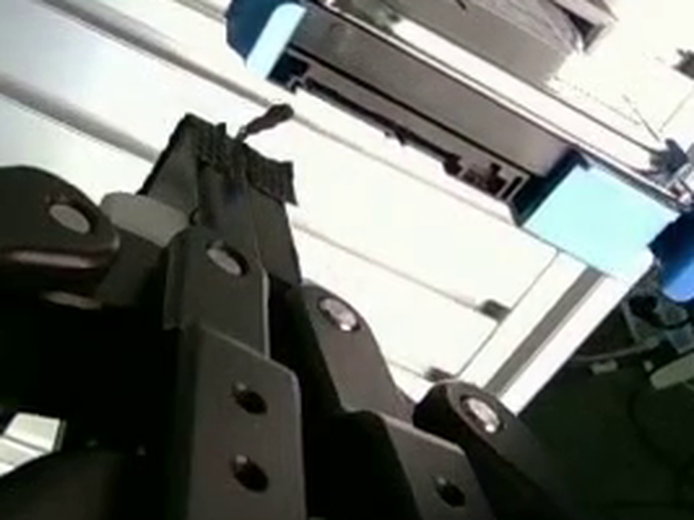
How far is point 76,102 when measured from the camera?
14.59 inches

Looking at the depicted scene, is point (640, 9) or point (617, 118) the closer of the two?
point (617, 118)

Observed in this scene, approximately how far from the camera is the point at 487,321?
443mm

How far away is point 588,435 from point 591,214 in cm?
140.9

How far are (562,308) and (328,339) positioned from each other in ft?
1.083

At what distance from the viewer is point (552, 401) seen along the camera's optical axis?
1542mm

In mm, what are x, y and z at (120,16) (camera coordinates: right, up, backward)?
(-79, 86, -355)

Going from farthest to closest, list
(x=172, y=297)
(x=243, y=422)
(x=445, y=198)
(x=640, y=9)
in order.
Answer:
(x=445, y=198) → (x=640, y=9) → (x=172, y=297) → (x=243, y=422)

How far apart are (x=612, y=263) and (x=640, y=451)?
4.744 feet

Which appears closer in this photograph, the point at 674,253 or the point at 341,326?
the point at 341,326

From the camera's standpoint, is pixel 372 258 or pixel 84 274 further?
pixel 372 258

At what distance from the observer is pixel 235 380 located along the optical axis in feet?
0.314

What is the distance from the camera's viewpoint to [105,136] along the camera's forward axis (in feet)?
1.244

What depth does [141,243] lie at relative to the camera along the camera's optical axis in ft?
0.417

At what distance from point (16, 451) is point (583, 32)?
0.299m

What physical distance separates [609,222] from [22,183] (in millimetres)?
152

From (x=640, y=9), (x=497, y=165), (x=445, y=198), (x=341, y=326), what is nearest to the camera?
(x=341, y=326)

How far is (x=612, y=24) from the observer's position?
0.330m

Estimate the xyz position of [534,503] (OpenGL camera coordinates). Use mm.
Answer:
(19, -26, -113)

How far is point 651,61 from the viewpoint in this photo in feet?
1.274

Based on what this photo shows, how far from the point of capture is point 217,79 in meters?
0.373

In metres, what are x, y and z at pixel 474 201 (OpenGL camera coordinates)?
(0.048, 0.022, -0.412)

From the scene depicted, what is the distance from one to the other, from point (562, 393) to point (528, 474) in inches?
57.27
